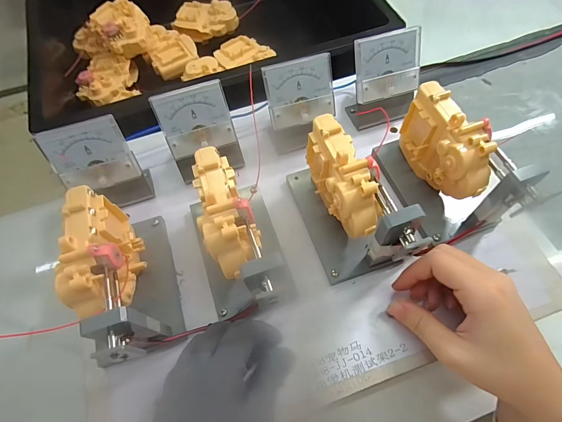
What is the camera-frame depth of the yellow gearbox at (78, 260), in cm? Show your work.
Edge pixels: (85, 185), (85, 318)
Physical size parallel to the image plane ≈ 10.1 cm
Apparent size = 318 − 185 = 133 px
Focal length ≈ 310 px
Depth = focal length × physical size ÷ apparent size = 310 × 10.1 ÷ 133 = 23.5 cm
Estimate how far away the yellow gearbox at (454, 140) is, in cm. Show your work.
Edge pixels: (405, 115), (490, 178)
Physical size parallel to the image plane ≈ 9.0 cm
Apparent size = √((490 − 405)² + (178 − 115)²) = 106 px
Depth = focal length × physical size ÷ apparent size = 310 × 9.0 ÷ 106 = 26.3 cm
